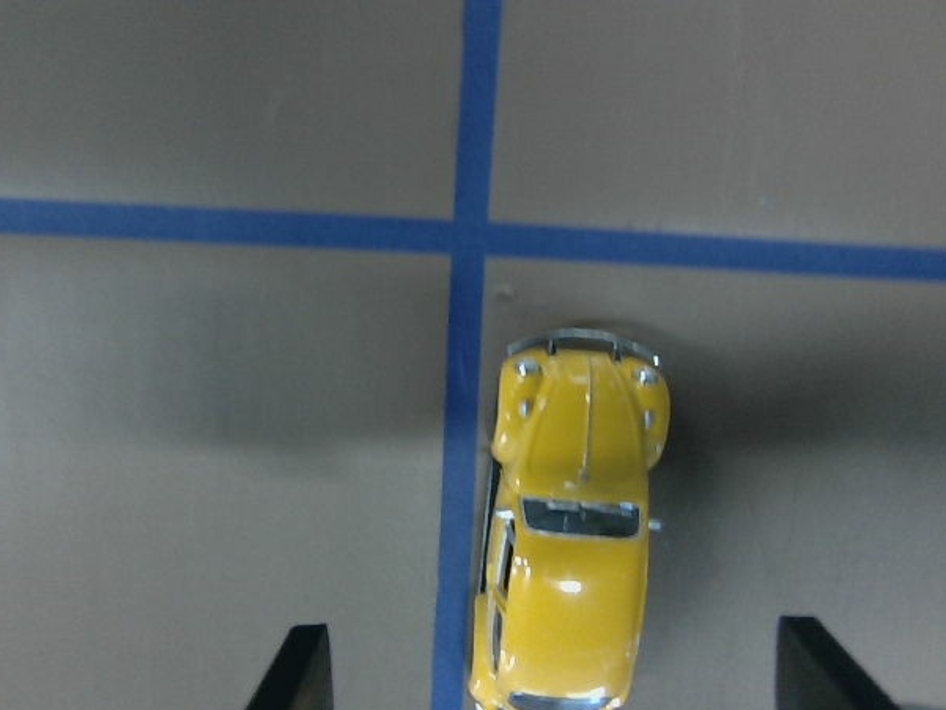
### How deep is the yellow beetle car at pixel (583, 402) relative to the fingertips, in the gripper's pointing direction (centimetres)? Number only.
3.9

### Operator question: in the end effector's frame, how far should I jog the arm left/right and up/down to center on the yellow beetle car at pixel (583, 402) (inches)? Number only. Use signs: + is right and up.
(0.5, 1.9)

